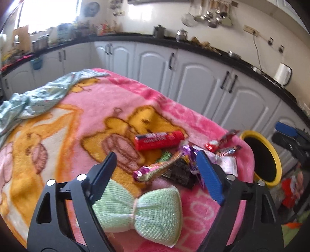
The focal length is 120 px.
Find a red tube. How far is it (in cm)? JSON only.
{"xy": [159, 139], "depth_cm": 21.0}
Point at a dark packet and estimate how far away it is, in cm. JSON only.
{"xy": [179, 172], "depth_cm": 17.7}
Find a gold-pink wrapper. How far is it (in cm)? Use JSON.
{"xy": [158, 168], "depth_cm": 16.1}
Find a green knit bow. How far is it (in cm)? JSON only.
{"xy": [143, 209], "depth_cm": 11.2}
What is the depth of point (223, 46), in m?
0.879
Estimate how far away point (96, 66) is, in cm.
132.2
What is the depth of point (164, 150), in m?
0.225
